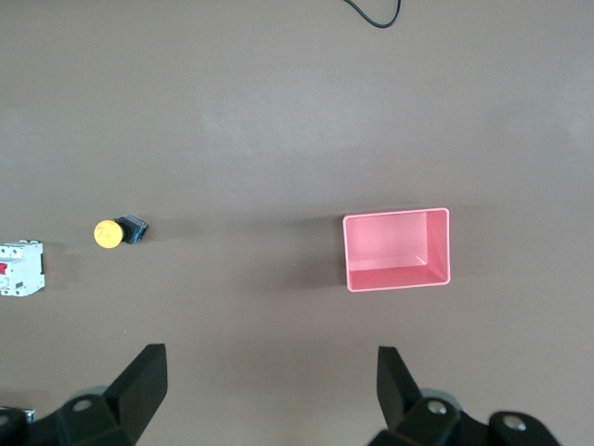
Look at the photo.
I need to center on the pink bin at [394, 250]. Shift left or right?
Right.
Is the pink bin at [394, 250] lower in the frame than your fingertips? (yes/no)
No.
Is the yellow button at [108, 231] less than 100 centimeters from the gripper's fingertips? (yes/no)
Yes.
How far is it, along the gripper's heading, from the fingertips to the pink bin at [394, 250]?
40.0 centimeters.
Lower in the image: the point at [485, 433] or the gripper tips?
The point at [485, 433].
